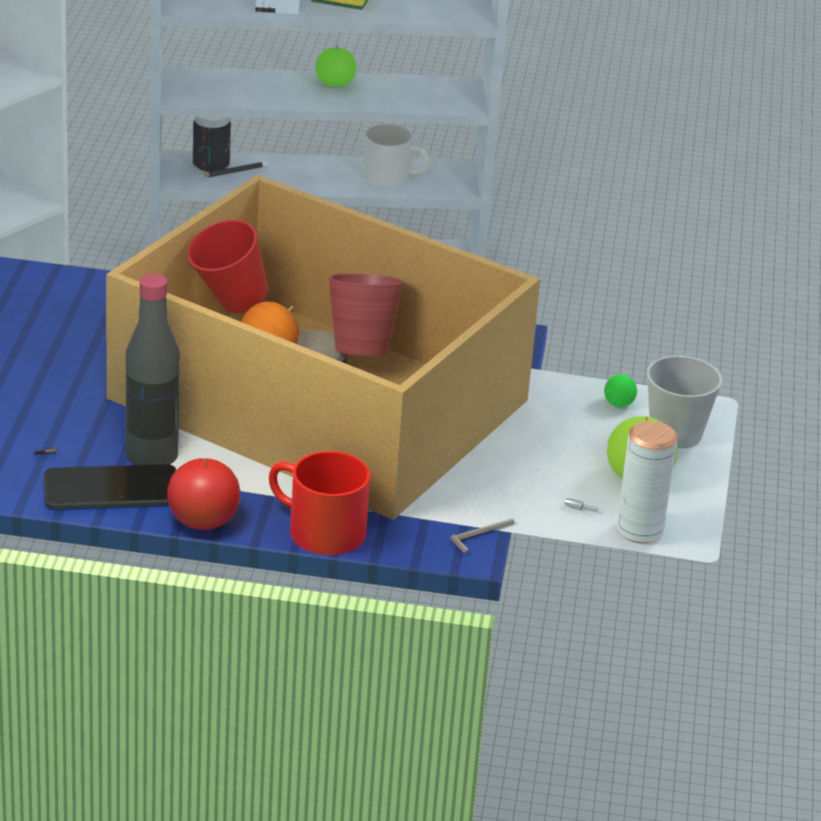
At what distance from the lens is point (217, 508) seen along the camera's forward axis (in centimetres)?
280.7

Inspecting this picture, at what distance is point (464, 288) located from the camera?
3.059 m

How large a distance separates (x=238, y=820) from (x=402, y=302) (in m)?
0.751

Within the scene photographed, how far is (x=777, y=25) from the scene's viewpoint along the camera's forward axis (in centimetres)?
571.0

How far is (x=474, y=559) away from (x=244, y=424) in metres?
0.317

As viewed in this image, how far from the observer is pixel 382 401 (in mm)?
2810

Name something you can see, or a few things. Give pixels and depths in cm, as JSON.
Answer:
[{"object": "mug", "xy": [326, 501], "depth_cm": 278.3}]

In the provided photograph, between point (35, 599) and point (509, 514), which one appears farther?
point (509, 514)

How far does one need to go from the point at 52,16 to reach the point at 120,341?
0.979m

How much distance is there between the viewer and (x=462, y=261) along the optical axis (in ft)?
9.980

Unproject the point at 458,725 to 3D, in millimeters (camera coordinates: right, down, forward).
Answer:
(47, 307, 2524)

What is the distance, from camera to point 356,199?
4578mm

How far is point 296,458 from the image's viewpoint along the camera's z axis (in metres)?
2.921

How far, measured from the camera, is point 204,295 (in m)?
3.141

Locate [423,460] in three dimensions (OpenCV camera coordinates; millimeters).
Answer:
(14, 55, 2896)

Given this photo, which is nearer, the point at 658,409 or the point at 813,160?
the point at 658,409

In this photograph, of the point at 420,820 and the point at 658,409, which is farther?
the point at 658,409

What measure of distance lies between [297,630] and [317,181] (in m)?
2.216
